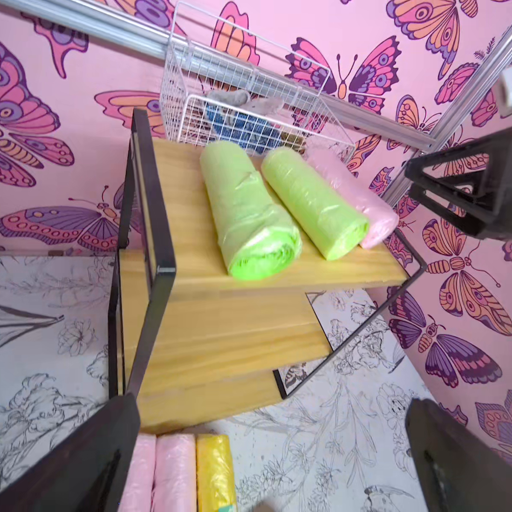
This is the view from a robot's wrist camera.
- With y measured downward from the top of the image, whose center has the higher y number, the yellow roll seen at 215,463 or the green roll seen at 257,230?
A) the yellow roll
B) the green roll
- A
- If the pink roll seen at 320,157 and the yellow roll seen at 215,463 were both pushed leftward across the camera's view, which of the yellow roll seen at 215,463 or the pink roll seen at 320,157 would be in the lead?
A) the yellow roll
B) the pink roll
- A
- Suppose the pink roll seen at 320,157 stays put and the gripper edges left from the camera's view. Does the gap between them shrink?
A) yes
B) no
- B
- To focus on the green roll seen at 257,230 instead of the pink roll seen at 320,157, should a photographer set the lens nearer or farther?
A) farther
B) nearer
- B
